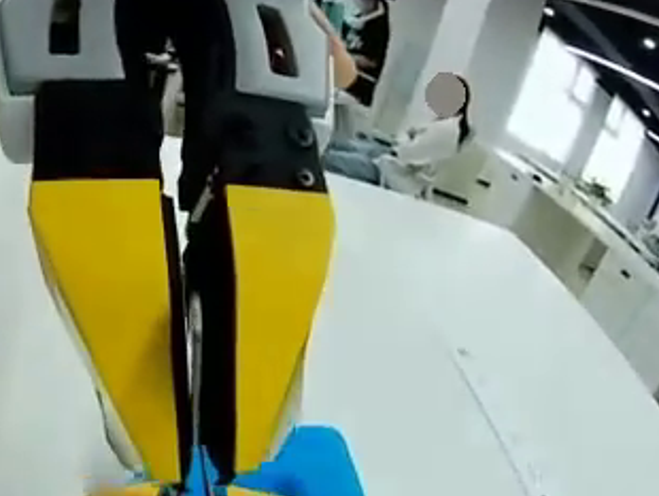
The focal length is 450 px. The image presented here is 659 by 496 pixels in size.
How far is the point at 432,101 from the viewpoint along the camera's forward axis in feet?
7.451

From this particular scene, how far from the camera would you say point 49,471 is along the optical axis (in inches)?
7.64

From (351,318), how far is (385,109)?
4.317 meters

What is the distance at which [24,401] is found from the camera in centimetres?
22.1

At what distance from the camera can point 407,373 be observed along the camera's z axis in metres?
0.428

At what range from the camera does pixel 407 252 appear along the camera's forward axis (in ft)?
2.266

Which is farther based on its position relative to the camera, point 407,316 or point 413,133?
point 413,133

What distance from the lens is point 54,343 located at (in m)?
0.272

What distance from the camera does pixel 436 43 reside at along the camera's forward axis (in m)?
4.148

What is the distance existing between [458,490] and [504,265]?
0.624m

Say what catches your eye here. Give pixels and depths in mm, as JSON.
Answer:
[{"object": "tweezers", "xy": [194, 356], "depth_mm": 73}]

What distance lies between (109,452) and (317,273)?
0.741 feet

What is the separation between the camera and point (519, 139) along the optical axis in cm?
446.1

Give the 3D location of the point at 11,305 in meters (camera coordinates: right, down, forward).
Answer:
(-0.241, 0.042, 0.280)

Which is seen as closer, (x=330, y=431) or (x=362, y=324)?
(x=330, y=431)

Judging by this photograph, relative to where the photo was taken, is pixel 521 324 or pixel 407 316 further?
pixel 521 324

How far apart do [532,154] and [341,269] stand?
481.4cm

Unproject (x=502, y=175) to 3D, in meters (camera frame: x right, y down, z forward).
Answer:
(1.348, -0.550, 3.235)
